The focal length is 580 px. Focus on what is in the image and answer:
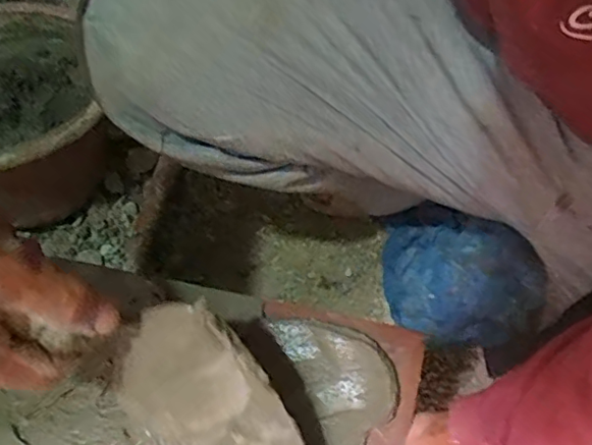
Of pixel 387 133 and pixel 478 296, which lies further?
pixel 478 296

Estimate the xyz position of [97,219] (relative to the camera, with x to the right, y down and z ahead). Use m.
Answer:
(-0.231, -0.004, 0.677)

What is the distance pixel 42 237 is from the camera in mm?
665

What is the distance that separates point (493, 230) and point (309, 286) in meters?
0.20

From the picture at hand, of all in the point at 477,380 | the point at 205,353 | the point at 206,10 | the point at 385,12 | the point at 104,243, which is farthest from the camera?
the point at 104,243

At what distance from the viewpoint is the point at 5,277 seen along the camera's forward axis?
9.26 inches

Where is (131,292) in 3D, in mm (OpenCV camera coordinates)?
(-113, 49, 402)

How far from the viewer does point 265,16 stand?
0.35m

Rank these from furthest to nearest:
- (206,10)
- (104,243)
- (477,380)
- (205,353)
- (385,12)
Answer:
(104,243), (477,380), (385,12), (206,10), (205,353)

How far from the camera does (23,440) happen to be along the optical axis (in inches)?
14.54

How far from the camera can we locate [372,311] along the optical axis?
2.002 ft

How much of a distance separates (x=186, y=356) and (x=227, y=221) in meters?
0.40

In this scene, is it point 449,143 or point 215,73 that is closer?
point 215,73

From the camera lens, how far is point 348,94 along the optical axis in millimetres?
376

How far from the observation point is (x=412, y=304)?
0.58 m

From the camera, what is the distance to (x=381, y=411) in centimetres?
33.8

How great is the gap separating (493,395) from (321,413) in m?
0.10

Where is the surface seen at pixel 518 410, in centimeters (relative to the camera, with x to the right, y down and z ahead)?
(11.4, 9.7, 30.0)

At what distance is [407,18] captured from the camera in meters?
0.39

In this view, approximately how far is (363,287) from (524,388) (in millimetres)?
323

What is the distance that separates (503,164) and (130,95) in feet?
0.82
